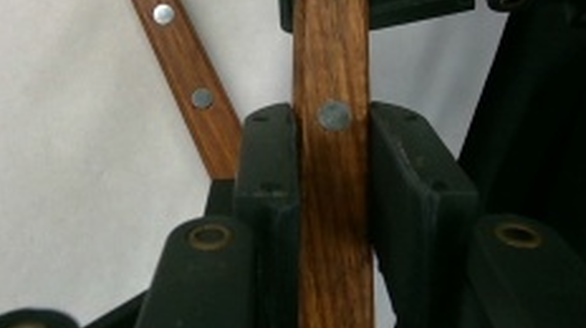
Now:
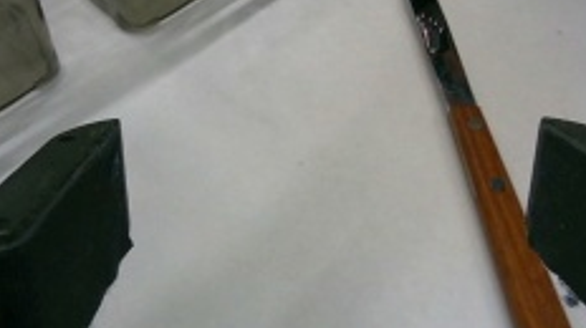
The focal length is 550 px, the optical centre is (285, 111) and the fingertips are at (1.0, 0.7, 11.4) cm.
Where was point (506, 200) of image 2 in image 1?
[214, 116]
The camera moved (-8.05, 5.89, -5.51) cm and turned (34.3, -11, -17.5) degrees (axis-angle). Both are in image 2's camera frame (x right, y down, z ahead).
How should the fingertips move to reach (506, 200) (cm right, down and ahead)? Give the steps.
Same point in image 1: (214, 116)
Lens distortion: small
With the camera's turn undone = (214, 116) rotated by (-34.3, 11, 17.5) degrees = (262, 476)
Shift in y = 476 - 200 = 276 px
Pixels from centre = 476 - 111 = 365 px
Depth = (focal length * move down - pixels from centre * move ahead) / shift = (550 * 5.89 - 365 * (-5.51)) / 276 = (3239.5 - (-2011.15)) / 276 = 5250.65 / 276 = 19.0 cm
Right of the camera = (x - centre x) * depth / focal length = (506 - 285) * 19.0 / 550 = 7.6 cm
Down from the camera = (y - centre y) * depth / focal length = (200 - 111) * 19.0 / 550 = 3.1 cm
From the fingertips = (right, down, depth) - fingertips = (7.6, 3.1, 19.0) - (1.0, 0.7, 11.4) = (6.6, 2.4, 7.6) cm
Between the fingers? no
